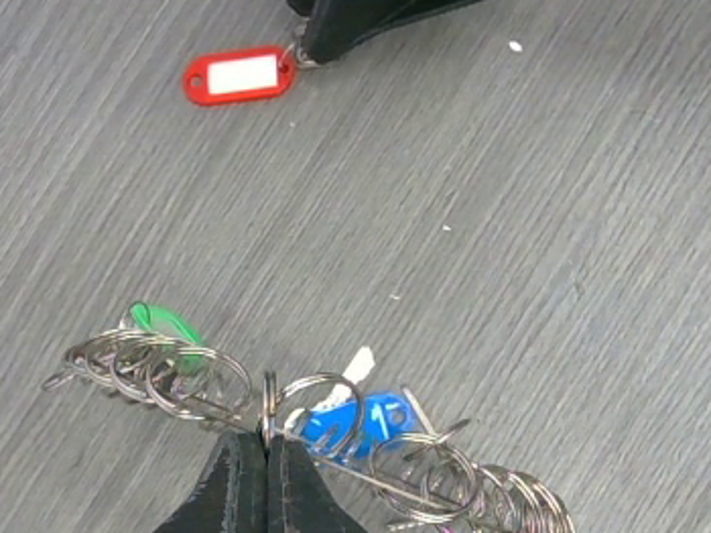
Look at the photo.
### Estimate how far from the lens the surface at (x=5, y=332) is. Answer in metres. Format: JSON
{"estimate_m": 0.330}

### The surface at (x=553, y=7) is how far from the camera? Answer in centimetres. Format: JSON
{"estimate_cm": 34.4}

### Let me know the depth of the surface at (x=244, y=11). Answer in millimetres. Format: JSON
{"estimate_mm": 354}

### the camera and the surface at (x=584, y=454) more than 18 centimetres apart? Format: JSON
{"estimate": true}

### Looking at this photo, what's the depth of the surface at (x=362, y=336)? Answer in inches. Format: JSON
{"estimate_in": 12.6}

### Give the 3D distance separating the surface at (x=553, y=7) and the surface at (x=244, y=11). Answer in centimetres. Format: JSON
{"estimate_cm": 12.8}

